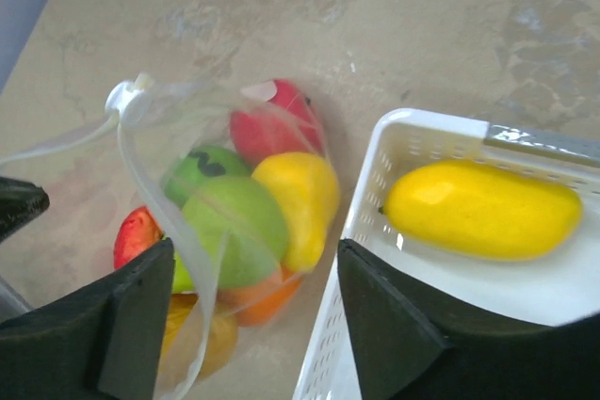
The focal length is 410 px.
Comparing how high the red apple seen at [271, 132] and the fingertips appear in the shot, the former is higher.
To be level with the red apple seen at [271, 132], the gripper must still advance 6 inches.
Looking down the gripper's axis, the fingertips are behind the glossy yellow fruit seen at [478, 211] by 3 inches.
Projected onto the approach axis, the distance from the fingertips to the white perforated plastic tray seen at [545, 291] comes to 2 inches.
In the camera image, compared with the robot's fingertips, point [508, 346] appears lower.
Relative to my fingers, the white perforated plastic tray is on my right.
